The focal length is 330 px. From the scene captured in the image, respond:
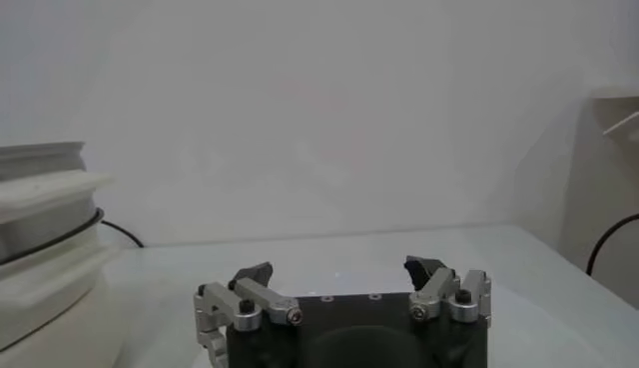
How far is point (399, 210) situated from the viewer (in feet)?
1.984

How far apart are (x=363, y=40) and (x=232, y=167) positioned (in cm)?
32.1

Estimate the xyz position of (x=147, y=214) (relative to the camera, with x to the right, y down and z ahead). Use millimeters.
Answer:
(-352, 49, 657)

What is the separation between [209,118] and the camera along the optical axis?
23.51 inches

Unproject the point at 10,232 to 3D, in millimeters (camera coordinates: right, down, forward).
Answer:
(-216, 29, 226)

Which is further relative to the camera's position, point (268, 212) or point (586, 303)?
point (268, 212)

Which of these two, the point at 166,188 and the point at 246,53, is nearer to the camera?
the point at 246,53

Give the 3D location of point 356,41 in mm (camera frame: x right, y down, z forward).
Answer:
(56, -242, 534)

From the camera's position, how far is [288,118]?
0.581 metres

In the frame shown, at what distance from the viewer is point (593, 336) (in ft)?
0.972

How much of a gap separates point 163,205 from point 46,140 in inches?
10.23

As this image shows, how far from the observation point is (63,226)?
265 millimetres

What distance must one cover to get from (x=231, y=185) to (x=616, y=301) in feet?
1.886

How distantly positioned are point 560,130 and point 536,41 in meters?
0.148

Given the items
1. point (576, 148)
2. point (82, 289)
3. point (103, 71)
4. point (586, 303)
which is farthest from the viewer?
point (103, 71)

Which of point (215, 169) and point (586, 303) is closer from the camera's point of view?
point (586, 303)

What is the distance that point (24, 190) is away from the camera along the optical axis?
0.208 metres

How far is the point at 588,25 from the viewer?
49.1 centimetres

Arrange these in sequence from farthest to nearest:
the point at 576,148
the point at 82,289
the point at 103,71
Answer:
the point at 103,71 → the point at 576,148 → the point at 82,289

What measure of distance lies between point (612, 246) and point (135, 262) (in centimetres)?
82.1

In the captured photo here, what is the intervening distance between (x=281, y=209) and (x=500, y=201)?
0.397m

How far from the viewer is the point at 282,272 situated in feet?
1.635

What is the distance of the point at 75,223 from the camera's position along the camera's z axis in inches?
10.95
